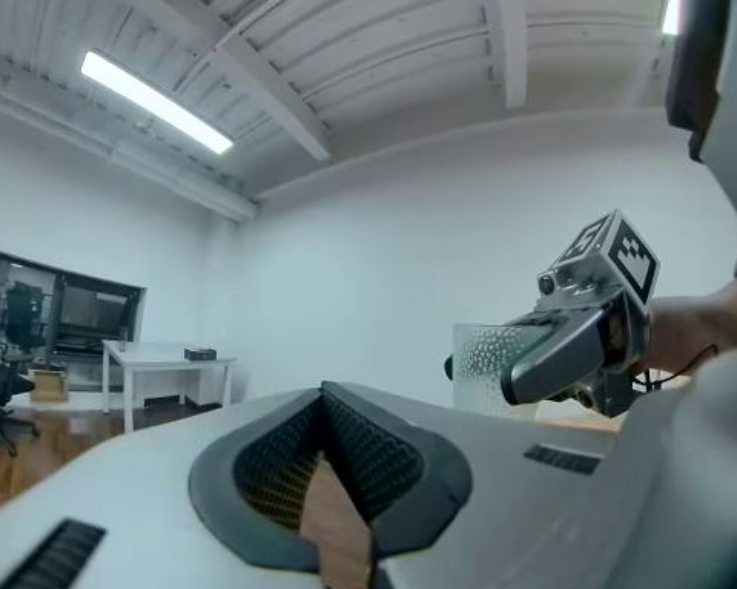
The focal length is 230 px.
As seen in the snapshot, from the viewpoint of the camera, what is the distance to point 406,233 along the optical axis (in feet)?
5.283

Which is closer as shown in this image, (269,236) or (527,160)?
(527,160)

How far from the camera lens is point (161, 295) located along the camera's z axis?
1881 millimetres

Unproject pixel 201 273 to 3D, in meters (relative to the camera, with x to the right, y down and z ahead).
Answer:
(-1.969, -0.208, 2.306)

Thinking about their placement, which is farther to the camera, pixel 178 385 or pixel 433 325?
pixel 178 385

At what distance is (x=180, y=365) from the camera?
133.4 cm

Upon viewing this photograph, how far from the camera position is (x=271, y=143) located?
1.735m

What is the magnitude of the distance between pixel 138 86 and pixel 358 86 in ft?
4.660

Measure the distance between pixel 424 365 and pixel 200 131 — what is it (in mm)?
2068

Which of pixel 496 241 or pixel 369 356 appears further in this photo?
pixel 369 356

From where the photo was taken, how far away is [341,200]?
186.6 centimetres

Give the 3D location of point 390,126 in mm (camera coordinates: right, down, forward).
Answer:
(226, -1332, 1587)

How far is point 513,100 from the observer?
1118mm

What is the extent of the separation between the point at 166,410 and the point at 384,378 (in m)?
2.211

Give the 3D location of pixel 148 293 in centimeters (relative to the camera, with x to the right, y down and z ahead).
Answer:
(-224.0, 6.1, 174.4)

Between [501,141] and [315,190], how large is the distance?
1.598m

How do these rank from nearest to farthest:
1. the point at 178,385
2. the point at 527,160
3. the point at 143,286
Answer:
1. the point at 527,160
2. the point at 143,286
3. the point at 178,385

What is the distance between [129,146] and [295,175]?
1.499 meters

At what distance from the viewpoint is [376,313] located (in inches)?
64.26

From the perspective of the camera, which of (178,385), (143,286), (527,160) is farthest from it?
(178,385)

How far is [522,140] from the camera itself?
1.277 m

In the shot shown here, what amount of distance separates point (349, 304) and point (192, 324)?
76.67 inches

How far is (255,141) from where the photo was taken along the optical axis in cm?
169.2
